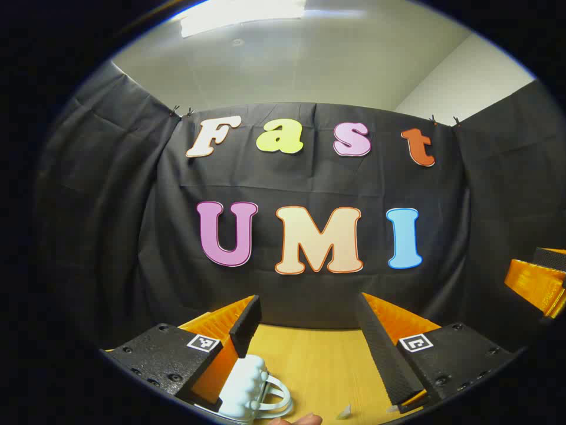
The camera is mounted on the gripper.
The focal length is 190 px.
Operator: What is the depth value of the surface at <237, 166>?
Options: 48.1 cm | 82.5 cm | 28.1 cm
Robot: 82.5 cm
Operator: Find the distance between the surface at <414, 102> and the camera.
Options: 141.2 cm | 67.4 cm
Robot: 141.2 cm
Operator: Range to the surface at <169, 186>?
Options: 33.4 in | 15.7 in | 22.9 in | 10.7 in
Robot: 33.4 in
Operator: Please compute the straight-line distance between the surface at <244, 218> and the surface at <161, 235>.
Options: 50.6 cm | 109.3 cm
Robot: 50.6 cm
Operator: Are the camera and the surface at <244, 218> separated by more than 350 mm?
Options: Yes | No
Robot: Yes
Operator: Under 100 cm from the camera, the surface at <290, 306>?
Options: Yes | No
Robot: Yes
